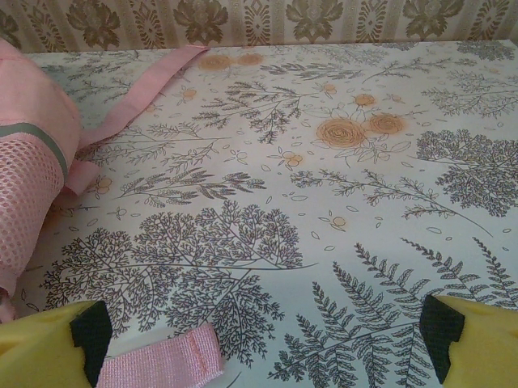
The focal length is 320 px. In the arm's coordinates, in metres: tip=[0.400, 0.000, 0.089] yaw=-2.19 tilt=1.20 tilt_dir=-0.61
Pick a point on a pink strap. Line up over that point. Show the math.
Pink strap: at (186, 361)
Spot straight below the gripper: (272, 378)
Offset right in the image ≈ -0.042 m
Offset up in the image ≈ 0.009 m
Image right, in the arm's axes = (cos(yaw), sin(yaw)) = (cos(-2.19), sin(-2.19)) = (-0.580, -0.814)
Image up, in the arm's axes = (-sin(yaw), cos(yaw)) = (0.814, -0.580)
Move = offset right * image right + offset up * image up = -0.042 * (-0.580, -0.814) + 0.009 * (0.814, -0.580) = (0.032, 0.029) m
Target = tip + move = (0.400, 0.000) + (0.032, 0.029) = (0.432, 0.029) m
Length of the move = sqrt(0.032^2 + 0.029^2) = 0.043 m
Already lined up (within 0.02 m)? 0.043 >= 0.02, so no
